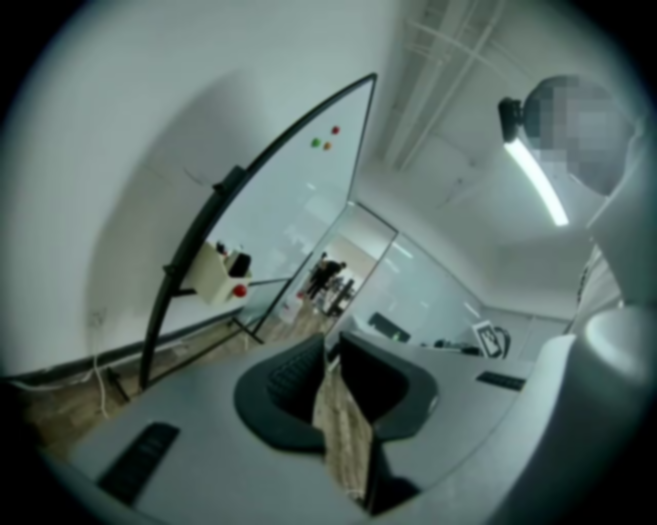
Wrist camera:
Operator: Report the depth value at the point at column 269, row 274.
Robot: 0.815 m
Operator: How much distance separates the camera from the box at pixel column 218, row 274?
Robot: 0.280 m
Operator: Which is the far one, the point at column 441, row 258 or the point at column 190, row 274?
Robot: The point at column 441, row 258
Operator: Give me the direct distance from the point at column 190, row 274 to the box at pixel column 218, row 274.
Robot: 0.085 m
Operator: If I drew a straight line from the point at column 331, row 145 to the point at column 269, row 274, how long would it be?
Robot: 0.681 m
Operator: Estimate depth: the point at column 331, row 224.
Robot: 1.431 m
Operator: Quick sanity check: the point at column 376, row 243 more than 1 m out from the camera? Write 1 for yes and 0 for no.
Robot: 1
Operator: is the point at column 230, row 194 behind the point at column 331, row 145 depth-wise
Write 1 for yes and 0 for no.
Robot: 0
